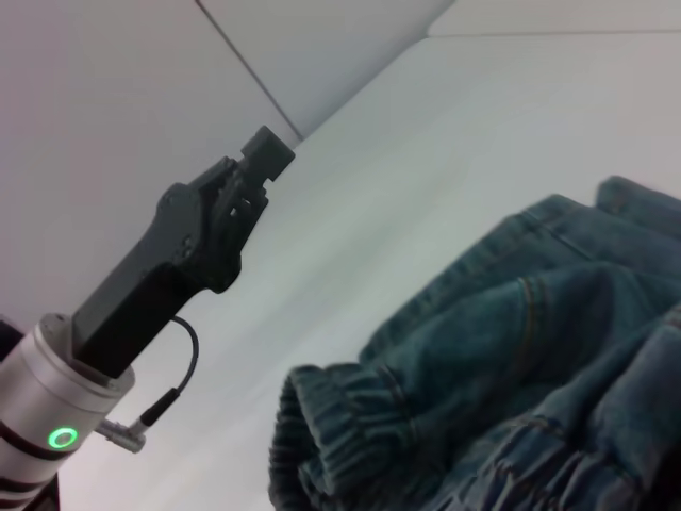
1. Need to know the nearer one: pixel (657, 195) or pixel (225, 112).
Pixel (657, 195).
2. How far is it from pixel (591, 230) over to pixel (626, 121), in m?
0.139m.
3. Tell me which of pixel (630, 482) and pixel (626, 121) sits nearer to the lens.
Pixel (630, 482).
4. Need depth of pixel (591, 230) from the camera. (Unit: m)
0.344m.
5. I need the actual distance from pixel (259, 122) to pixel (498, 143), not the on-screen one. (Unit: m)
0.348m.
